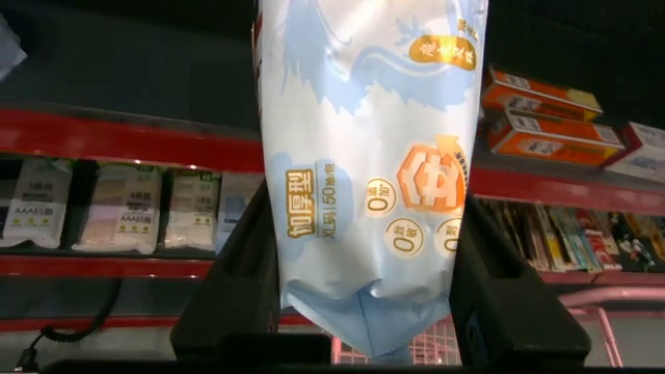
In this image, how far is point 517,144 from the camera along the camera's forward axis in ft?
1.313

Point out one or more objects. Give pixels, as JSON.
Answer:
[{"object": "tall white tissue pack", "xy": [374, 157]}]

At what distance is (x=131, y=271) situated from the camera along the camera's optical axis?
65.5cm

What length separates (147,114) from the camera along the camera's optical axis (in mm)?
310

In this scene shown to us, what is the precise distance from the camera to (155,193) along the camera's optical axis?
68.4cm

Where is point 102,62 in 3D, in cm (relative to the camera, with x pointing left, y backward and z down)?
(21.9, -32.6, -12.2)

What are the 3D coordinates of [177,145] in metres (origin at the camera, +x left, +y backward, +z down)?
(0.141, -0.315, -0.039)

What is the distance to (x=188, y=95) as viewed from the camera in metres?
0.336

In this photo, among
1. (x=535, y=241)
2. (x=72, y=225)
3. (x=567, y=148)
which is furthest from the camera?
(x=535, y=241)

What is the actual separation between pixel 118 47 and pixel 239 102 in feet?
0.432

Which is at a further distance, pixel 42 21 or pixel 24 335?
pixel 24 335

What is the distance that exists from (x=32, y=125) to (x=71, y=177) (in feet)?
1.467

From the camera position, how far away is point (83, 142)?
29.8cm

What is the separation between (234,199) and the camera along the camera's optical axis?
0.689 m

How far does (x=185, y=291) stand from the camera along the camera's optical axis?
3.324 ft

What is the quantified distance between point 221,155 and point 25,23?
0.228 m

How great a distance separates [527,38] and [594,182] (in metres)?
0.248

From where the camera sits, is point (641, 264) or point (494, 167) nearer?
point (494, 167)
